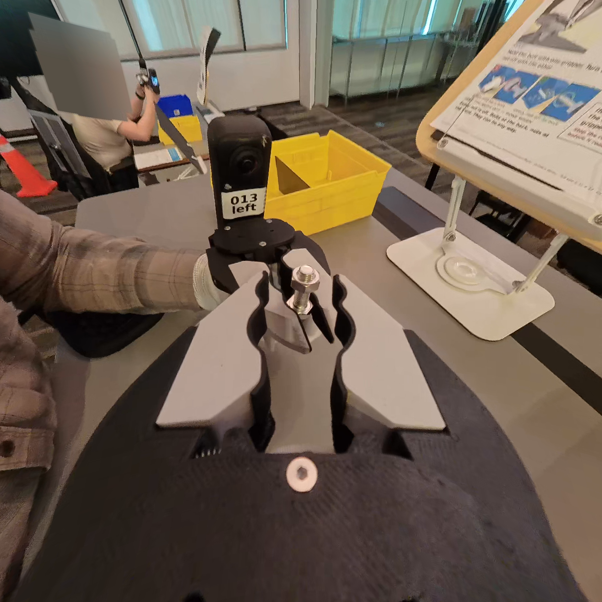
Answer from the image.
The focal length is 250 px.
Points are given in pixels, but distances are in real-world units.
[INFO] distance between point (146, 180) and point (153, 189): 1.2 m
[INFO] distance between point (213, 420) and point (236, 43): 5.7 m
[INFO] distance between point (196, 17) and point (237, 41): 0.6 m
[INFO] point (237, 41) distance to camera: 3.9 m
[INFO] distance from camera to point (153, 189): 0.6 m
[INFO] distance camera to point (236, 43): 3.9 m
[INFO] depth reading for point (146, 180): 1.6 m
